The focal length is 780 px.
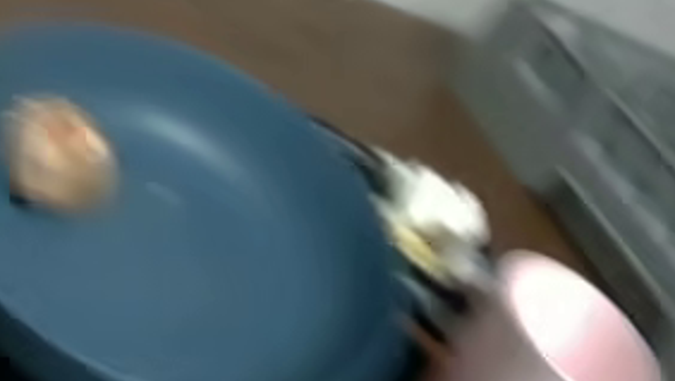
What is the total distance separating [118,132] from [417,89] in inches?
12.89

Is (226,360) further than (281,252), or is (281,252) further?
(281,252)

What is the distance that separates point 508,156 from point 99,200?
0.384m

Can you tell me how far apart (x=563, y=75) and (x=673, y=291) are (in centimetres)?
18.9

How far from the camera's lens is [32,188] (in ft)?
0.995

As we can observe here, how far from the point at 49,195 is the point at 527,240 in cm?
35.3

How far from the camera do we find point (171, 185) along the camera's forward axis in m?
0.374

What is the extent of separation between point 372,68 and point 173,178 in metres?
0.284

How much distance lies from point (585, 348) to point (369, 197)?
0.386 feet

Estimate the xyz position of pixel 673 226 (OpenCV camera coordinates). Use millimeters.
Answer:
(228, 24, 521)

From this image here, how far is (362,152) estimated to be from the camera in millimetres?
463

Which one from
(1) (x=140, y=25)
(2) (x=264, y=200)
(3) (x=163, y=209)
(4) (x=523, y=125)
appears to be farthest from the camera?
(4) (x=523, y=125)

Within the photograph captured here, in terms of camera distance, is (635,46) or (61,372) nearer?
(61,372)

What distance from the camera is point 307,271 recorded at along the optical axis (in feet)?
1.227

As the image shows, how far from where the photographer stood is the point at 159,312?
319 mm

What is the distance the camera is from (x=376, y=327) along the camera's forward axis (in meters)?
0.333

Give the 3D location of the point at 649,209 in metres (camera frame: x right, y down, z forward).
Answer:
(0.217, 0.013, 0.535)

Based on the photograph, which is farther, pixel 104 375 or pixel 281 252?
pixel 281 252

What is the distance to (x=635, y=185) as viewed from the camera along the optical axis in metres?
0.546

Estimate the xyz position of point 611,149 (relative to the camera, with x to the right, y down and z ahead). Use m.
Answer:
(0.202, -0.030, 0.566)

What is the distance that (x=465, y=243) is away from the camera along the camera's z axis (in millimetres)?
415

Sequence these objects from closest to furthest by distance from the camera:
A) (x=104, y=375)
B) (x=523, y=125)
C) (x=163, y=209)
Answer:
(x=104, y=375) → (x=163, y=209) → (x=523, y=125)

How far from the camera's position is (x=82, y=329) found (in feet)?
0.960
